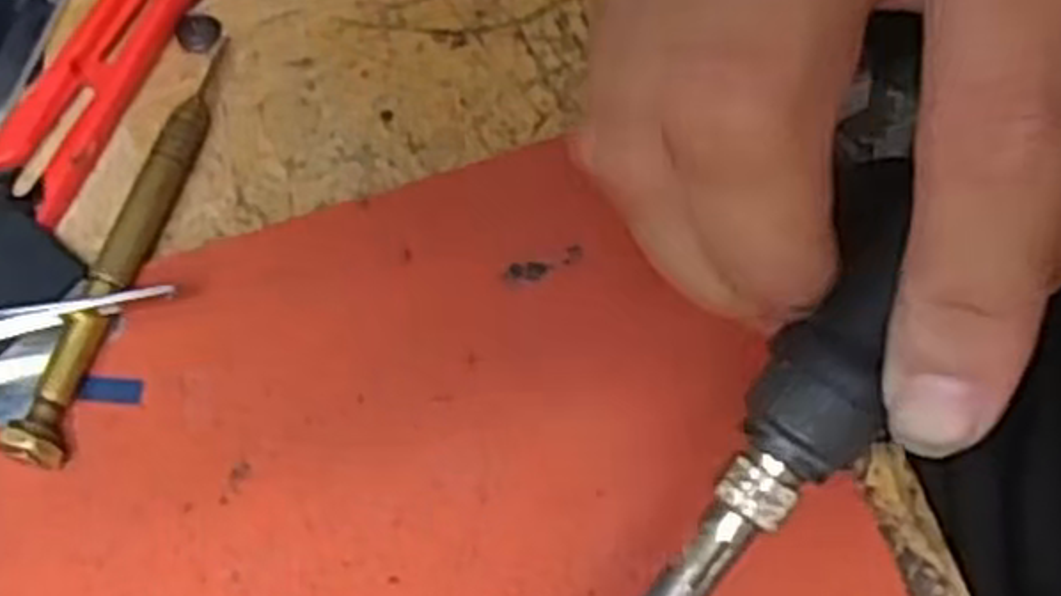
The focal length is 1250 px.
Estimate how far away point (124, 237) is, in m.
0.271
